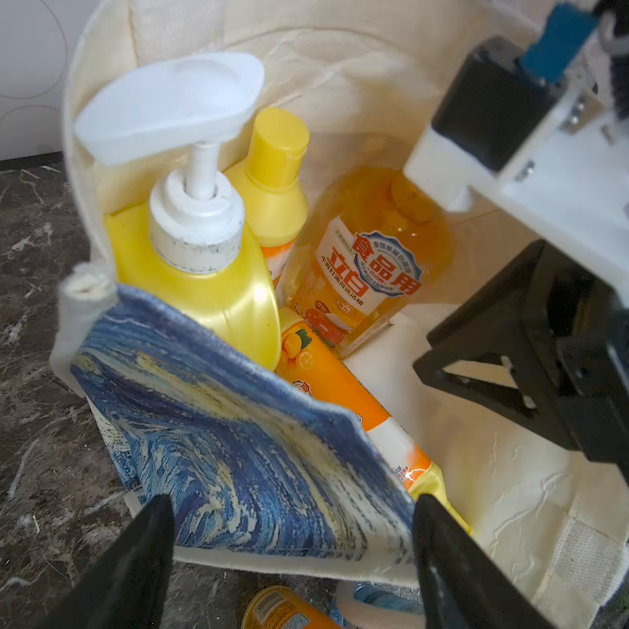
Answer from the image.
How far apart are the jaw tips and the big yellow bottle at column 187, row 252 in centimetres? Number only. 8.8
What direction, left or right, puts the gripper in line with the small bottle at column 263, row 175? left
vertical distance from gripper axis to the small bottle at column 263, row 175 (gripper frame) in centimetres? 6.8 up
Does the TCP fall short of the small bottle at column 263, row 175 after 20 centimetres along its heading? Answer yes or no. no
